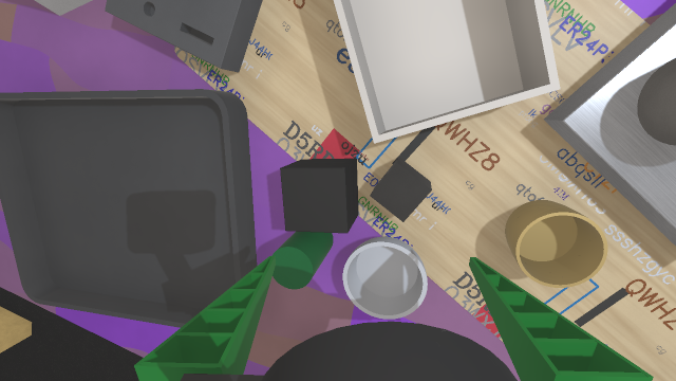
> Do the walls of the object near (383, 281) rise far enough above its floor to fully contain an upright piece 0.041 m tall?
no
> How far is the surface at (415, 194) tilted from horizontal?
roughly 0°
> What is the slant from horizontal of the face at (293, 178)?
roughly 0°
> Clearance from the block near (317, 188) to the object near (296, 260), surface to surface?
roughly 0.007 m
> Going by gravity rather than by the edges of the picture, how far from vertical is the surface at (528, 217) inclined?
roughly 0°
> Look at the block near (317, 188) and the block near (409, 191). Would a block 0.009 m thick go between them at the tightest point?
yes
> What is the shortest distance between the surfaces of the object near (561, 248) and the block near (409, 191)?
roughly 0.060 m
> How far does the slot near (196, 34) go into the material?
roughly 0.011 m
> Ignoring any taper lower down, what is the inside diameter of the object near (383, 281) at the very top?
roughly 0.057 m
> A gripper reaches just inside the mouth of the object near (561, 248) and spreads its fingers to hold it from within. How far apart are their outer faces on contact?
roughly 0.046 m
